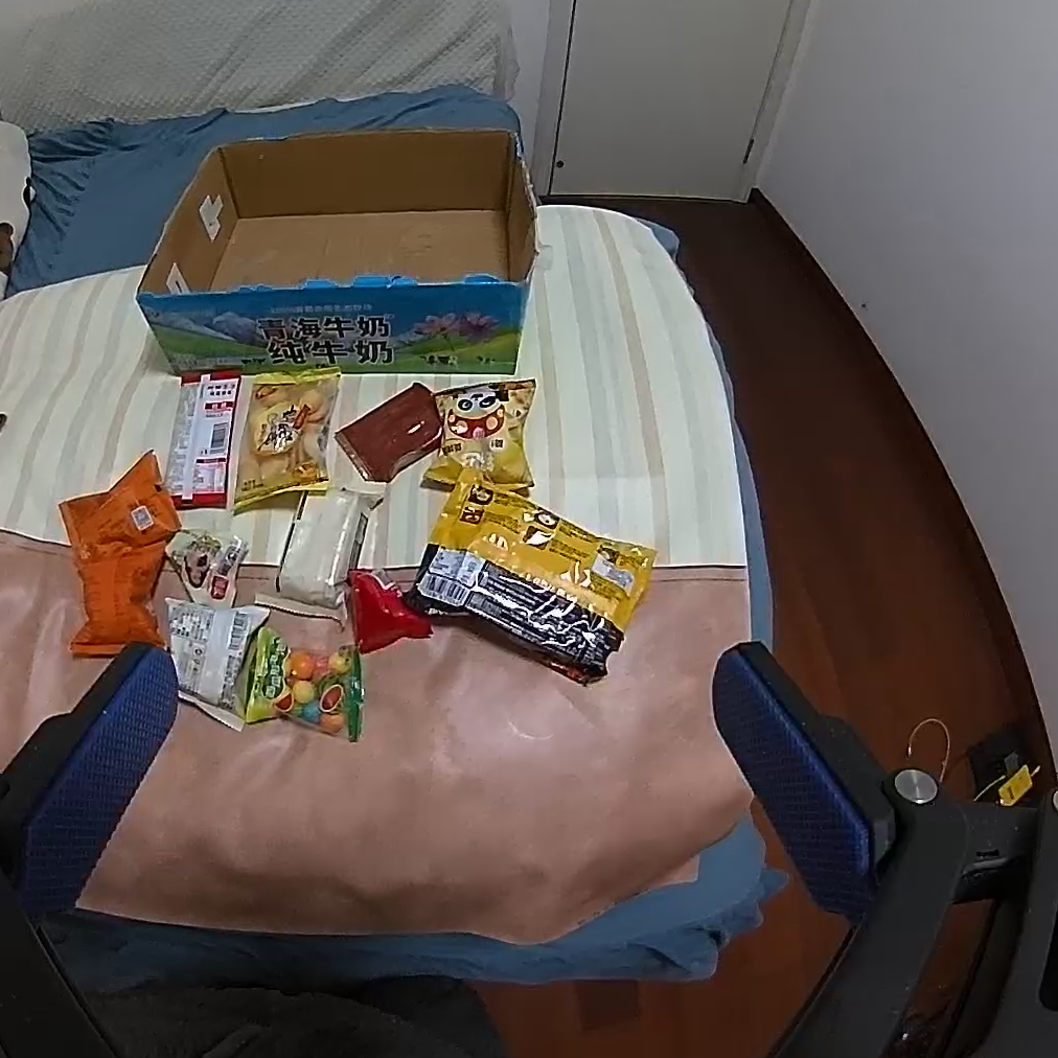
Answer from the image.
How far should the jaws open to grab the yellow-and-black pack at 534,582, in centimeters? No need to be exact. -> 9cm.
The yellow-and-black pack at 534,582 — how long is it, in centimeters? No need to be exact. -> 16cm.
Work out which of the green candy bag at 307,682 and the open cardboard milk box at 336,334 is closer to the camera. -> The green candy bag.
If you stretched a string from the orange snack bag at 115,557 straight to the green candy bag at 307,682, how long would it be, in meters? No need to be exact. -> 0.19m.
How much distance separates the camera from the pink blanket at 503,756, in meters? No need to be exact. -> 0.41m.
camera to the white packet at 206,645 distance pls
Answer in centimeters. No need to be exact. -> 43cm.
